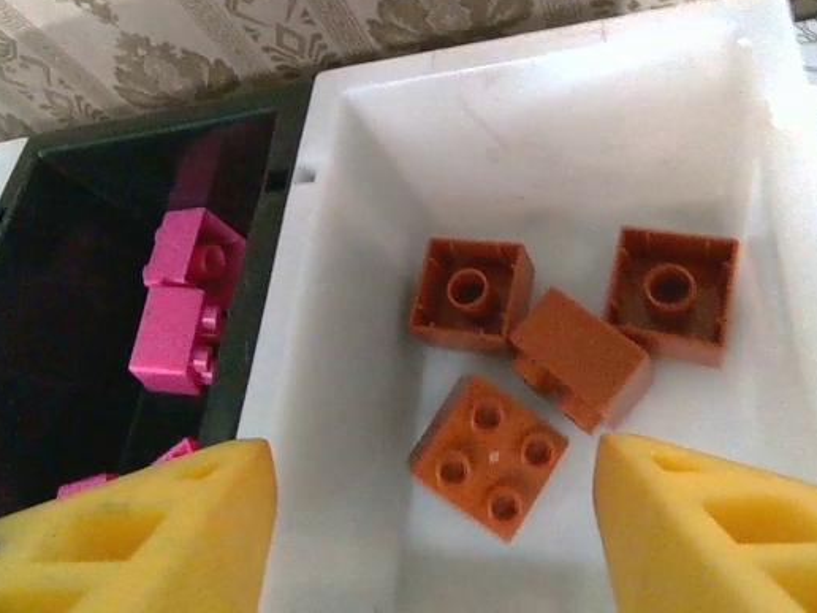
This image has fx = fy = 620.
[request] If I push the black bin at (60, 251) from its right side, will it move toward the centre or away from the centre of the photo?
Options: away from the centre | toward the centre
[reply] away from the centre
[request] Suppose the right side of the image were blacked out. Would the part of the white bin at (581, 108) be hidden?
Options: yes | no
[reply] yes
